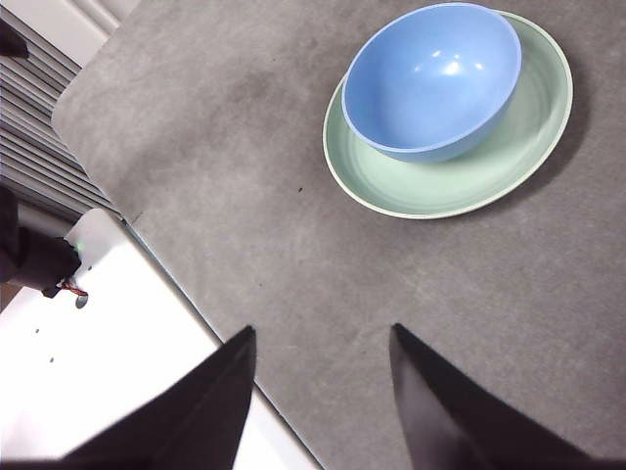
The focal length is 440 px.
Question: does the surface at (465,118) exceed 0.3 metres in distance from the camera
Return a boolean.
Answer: true

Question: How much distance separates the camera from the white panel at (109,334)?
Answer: approximately 46.3 centimetres

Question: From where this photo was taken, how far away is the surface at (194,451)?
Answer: approximately 7.9 centimetres

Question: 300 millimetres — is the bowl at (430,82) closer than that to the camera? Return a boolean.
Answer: false

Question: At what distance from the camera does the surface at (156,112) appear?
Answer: approximately 57.1 centimetres

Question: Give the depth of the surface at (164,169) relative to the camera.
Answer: approximately 52.2 centimetres

